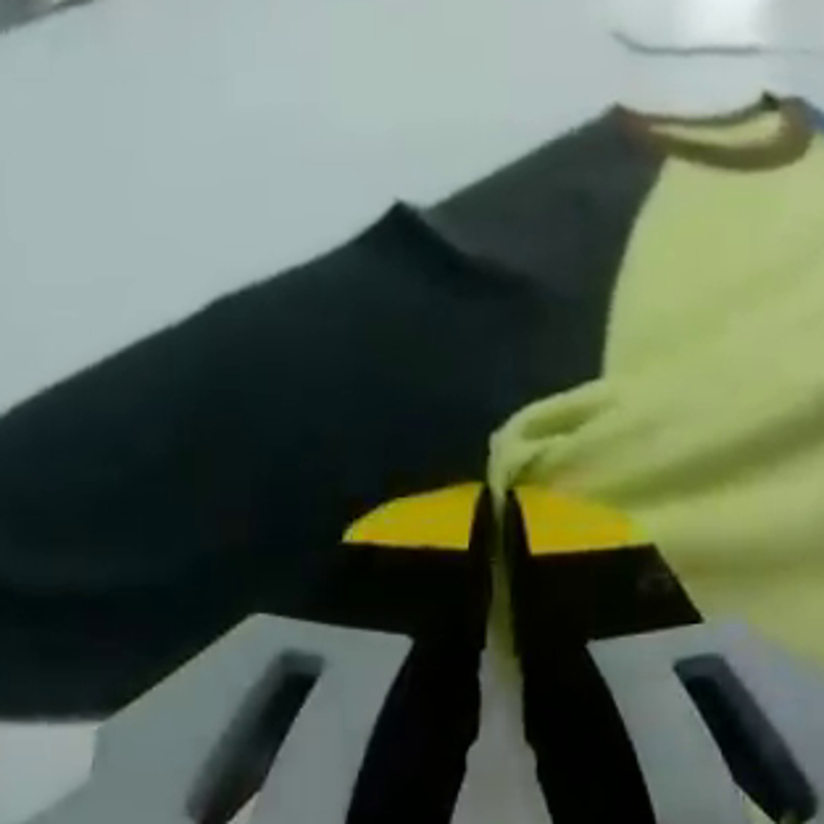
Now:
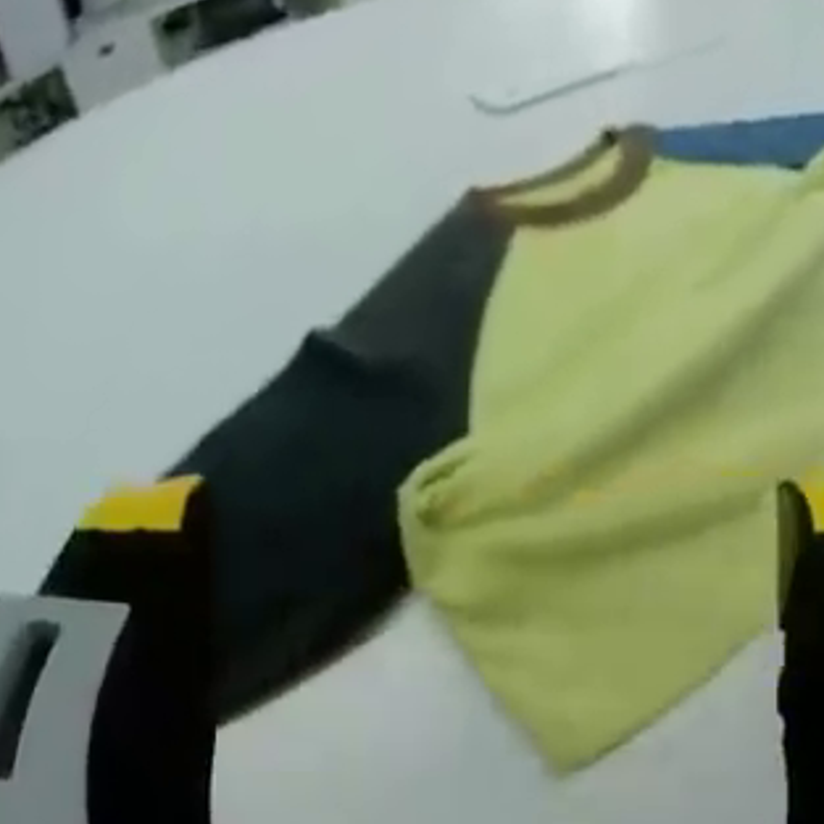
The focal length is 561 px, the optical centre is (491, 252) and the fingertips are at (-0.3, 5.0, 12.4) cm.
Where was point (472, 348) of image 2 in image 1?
[612, 273]
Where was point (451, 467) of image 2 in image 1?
[575, 414]
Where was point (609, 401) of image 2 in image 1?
[783, 372]
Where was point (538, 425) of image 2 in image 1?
[688, 383]
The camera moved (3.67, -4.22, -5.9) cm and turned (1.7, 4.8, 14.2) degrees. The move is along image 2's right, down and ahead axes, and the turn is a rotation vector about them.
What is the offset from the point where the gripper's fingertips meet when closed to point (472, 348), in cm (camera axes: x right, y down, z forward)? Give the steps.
In image 1: (612, 273)
Lens distortion: small
With the camera's turn undone = (612, 273) rotated by (-1.7, -4.8, -14.2) degrees = (568, 265)
Parallax in x = 568 − 472 = 96 px
Pixels from centre = 568 − 491 = 77 px
Depth = (focal length × move right − pixels from centre × move ahead) ÷ parallax = (561 × 3.67 − 77 × (-5.9)) ÷ 96 = (2058.87 − (-454.3)) ÷ 96 = 2513.17 ÷ 96 = 26.2 cm
Right of the camera = (x − centre x) × depth ÷ focal length = (472 − 491) × 26.2 ÷ 561 = -0.9 cm
Down from the camera = (y − centre y) × depth ÷ focal length = (348 − 252) × 26.2 ÷ 561 = 4.5 cm
Offset = (right, down, depth) − fingertips = (-0.9, 4.5, 26.2) − (-0.3, 5.0, 12.4) = (-0.6, -0.5, 13.8) cm
Between the fingers? no
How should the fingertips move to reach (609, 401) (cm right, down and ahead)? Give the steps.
In image 1: (783, 372)
Lens distortion: too large to triangulate
Depth ≈ 22.3 cm
Right of the camera ≈ 4.9 cm
Down from the camera ≈ 6.2 cm
Offset = (right, down, depth) − fingertips = (4.9, 6.2, 22.3) − (-0.3, 5.0, 12.4) = (5.2, 1.2, 9.9) cm
Between the fingers? no
